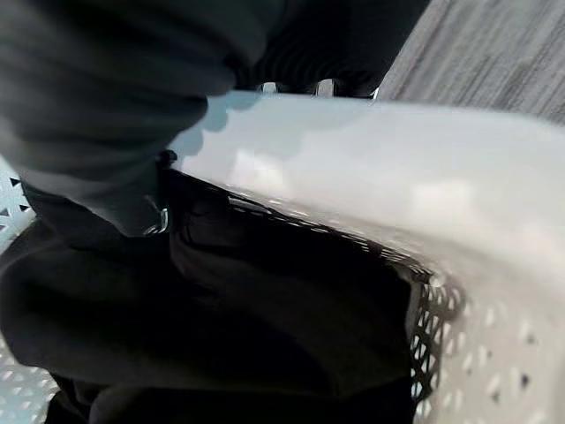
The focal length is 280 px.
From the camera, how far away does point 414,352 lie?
11.3 cm

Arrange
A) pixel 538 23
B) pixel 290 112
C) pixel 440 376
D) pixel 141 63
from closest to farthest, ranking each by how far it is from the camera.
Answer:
pixel 141 63, pixel 290 112, pixel 440 376, pixel 538 23

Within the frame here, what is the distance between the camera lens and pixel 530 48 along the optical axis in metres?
0.375

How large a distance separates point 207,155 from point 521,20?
54.6cm

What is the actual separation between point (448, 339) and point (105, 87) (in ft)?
0.355

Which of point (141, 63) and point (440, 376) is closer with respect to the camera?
point (141, 63)

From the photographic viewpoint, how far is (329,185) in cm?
6.0

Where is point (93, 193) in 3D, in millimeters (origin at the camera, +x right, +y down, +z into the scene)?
(-42, -8, 67)

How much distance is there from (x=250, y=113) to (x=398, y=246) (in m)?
0.056

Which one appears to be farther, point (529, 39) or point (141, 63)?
point (529, 39)

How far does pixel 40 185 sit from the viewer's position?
0.065m

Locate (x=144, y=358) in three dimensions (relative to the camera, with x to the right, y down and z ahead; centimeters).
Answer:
(-4.8, 5.1, 10.8)

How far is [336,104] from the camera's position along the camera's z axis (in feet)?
0.191

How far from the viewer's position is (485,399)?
2.60 inches

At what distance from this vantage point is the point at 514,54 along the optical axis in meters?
0.386

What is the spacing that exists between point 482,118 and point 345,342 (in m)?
0.095

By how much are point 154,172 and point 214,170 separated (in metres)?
0.016

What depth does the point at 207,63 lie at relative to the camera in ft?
0.152

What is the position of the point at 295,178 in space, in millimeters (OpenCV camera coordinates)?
(6, -11, 63)

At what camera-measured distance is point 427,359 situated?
0.101 metres

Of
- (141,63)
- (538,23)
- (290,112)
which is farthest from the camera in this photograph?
(538,23)

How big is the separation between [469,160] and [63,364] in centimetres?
14.6

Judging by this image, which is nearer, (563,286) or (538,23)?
(563,286)
